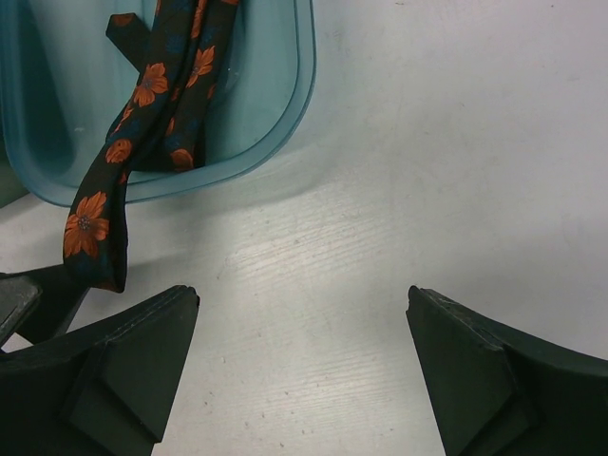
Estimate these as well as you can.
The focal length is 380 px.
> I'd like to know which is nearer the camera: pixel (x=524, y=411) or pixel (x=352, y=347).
pixel (x=524, y=411)
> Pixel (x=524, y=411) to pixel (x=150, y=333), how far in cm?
9.0 centimeters
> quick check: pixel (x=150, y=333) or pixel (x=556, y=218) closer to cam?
pixel (x=150, y=333)
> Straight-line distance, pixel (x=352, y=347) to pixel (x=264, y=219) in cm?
12.2 centimeters
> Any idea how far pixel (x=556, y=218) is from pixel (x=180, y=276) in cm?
29.5 centimeters
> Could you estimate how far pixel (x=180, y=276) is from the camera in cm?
32.6 centimeters
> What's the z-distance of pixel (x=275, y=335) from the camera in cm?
30.1 centimeters
